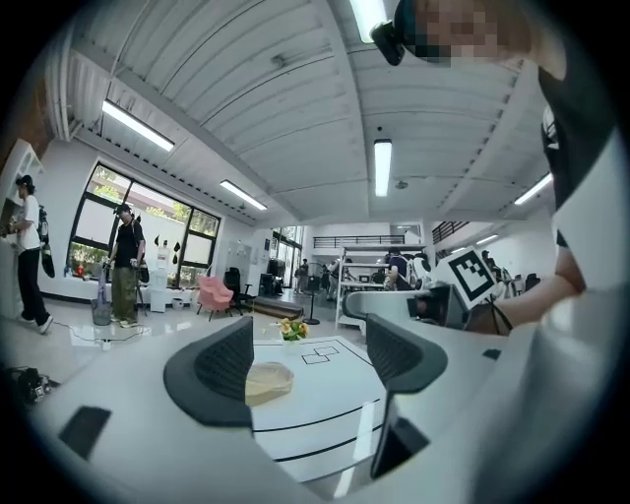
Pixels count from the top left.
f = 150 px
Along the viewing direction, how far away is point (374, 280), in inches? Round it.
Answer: 116in
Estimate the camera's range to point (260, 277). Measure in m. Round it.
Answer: 4.56m
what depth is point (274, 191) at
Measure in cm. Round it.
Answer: 307cm
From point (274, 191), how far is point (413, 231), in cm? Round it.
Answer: 362cm
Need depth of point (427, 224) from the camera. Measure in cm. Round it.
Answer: 310cm
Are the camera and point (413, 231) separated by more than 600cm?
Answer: no
